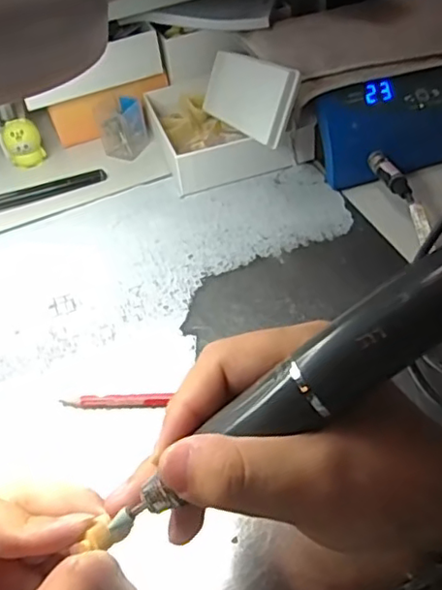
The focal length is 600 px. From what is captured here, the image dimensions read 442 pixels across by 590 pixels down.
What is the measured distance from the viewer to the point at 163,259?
18.25 inches

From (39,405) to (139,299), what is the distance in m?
0.101

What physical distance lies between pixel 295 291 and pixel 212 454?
240 mm

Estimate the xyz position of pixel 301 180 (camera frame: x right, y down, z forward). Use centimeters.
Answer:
(7.0, -10.0, 51.5)

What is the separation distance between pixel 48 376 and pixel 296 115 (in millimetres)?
273

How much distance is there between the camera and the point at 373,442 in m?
0.215

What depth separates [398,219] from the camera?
46.9cm

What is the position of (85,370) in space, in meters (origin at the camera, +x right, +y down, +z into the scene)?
(-0.089, 0.049, 0.399)

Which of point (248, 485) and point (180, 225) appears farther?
point (180, 225)

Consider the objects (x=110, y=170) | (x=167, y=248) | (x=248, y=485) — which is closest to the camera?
(x=248, y=485)

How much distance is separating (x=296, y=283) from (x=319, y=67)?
187 mm

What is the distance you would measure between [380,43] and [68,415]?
0.387m

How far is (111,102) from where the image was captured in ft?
1.855

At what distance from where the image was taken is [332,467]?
202 mm

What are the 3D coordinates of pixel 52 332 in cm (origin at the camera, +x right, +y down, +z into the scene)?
(-11.8, 2.6, 42.6)

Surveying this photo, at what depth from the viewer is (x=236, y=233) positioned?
474 millimetres

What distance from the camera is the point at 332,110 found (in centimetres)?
47.1

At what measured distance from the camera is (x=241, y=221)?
48.4 cm

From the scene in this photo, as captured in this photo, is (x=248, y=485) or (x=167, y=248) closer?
(x=248, y=485)

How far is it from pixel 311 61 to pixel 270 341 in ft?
1.091

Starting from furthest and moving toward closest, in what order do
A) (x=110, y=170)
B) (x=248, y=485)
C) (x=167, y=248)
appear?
(x=110, y=170) → (x=167, y=248) → (x=248, y=485)

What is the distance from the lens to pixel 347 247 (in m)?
0.451

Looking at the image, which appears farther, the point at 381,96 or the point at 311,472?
the point at 381,96
